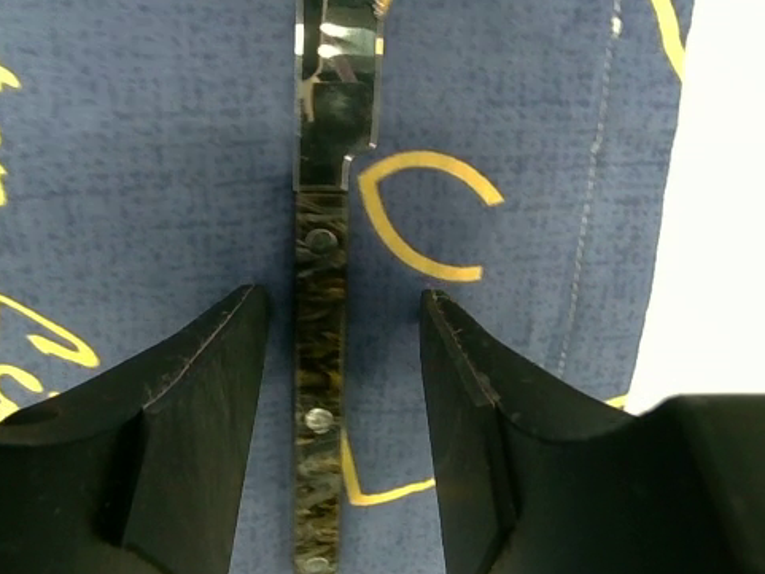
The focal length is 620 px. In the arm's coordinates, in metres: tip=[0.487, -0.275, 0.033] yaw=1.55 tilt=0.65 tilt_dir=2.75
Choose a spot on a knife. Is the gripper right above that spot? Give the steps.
Knife: at (318, 363)
Spot straight below the gripper: (344, 300)
Offset right in the picture ~ -0.008 m
Offset up in the picture ~ -0.014 m
Picture right, in the arm's axes = (cos(yaw), sin(yaw)) = (cos(1.55), sin(1.55)) = (0.021, 1.000)
Picture up, in the arm's axes = (-sin(yaw), cos(yaw)) = (-1.000, 0.021)
Move = offset right * picture right + offset up * picture up = -0.008 * (0.021, 1.000) + (-0.014) * (-1.000, 0.021) = (0.014, -0.008) m
New position = tip + move = (0.487, -0.275) + (0.014, -0.008) = (0.501, -0.283) m
Distance to move = sqrt(0.014**2 + (-0.008)**2) = 0.016 m
Lined up (within 0.02 m)? 0.016 < 0.02, so yes
